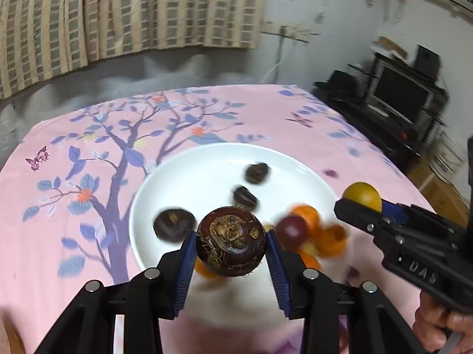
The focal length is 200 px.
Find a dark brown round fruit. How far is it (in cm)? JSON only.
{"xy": [232, 238], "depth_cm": 10.4}
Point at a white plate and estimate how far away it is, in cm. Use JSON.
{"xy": [197, 180], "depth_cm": 27.2}
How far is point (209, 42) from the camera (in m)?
0.667
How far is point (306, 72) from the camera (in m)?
1.065
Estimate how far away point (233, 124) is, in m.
0.404
